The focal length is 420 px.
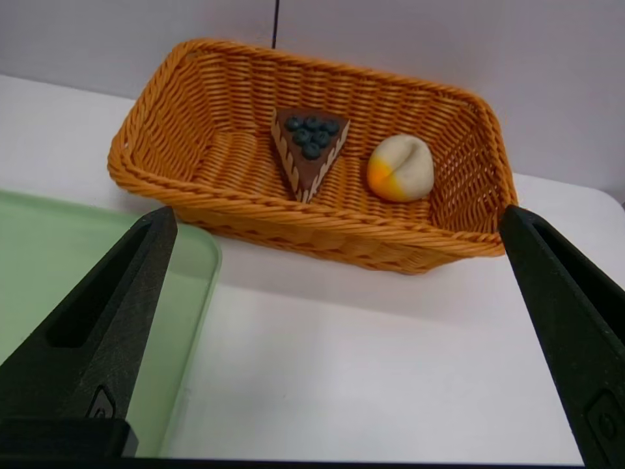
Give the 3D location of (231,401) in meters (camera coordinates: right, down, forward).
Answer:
(-0.055, 0.113, 0.282)

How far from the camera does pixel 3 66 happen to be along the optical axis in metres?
0.441

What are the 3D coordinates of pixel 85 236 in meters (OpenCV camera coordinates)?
(-0.186, 0.002, 0.340)

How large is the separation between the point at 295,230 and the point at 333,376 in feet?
0.359

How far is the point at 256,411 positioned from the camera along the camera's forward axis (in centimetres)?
28.0

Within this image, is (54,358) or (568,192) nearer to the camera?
(54,358)

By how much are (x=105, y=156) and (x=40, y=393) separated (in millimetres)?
386

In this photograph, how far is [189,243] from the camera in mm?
350

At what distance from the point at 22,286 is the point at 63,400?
0.989 ft

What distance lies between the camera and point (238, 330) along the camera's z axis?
0.314m

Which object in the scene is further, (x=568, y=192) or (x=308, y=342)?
(x=568, y=192)

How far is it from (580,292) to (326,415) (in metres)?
0.234

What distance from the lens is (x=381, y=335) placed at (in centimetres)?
33.1

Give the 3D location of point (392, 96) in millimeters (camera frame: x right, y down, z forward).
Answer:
(75, -131, 404)

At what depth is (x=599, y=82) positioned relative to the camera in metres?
0.394

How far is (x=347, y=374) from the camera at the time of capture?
30.6 centimetres

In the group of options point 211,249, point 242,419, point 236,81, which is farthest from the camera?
point 236,81

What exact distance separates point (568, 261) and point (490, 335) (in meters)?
0.275

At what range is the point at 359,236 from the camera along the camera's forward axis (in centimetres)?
30.1

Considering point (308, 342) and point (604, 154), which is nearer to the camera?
point (308, 342)

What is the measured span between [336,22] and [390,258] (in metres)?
0.211

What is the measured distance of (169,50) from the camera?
406mm

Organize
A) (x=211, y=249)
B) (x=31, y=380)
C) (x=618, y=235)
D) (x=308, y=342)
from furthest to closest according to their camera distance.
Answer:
(x=618, y=235), (x=211, y=249), (x=308, y=342), (x=31, y=380)
